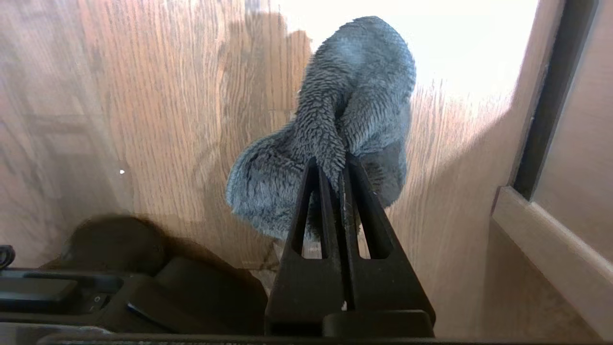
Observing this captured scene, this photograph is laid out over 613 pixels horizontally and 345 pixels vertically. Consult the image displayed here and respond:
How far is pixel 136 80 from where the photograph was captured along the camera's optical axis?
17.61 inches

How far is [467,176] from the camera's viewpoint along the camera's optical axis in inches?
19.52

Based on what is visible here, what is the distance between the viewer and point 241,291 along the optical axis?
52.7 cm

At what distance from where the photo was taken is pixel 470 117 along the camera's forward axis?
17.97 inches

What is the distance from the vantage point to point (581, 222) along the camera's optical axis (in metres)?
0.348

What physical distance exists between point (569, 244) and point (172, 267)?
0.535 meters

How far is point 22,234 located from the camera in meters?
0.571

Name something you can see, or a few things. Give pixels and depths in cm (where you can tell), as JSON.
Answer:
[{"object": "fluffy grey-teal cloth", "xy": [350, 105]}, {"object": "wooden skirting", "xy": [550, 249], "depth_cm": 37.4}]

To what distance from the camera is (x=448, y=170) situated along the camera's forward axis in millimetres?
492

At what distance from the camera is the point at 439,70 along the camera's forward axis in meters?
0.430

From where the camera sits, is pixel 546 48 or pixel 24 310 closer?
pixel 24 310

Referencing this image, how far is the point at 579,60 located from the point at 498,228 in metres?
0.292

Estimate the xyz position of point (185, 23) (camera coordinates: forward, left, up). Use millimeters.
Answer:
(414, 162, 198)

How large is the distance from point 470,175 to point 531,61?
181 mm

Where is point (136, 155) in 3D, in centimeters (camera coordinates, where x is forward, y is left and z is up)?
(49.6, 27.1, 2.4)

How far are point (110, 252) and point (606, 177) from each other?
62.1 cm

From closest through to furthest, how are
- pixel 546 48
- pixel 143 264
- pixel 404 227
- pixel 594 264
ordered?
pixel 594 264, pixel 546 48, pixel 143 264, pixel 404 227

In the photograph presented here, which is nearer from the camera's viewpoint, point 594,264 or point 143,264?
point 594,264
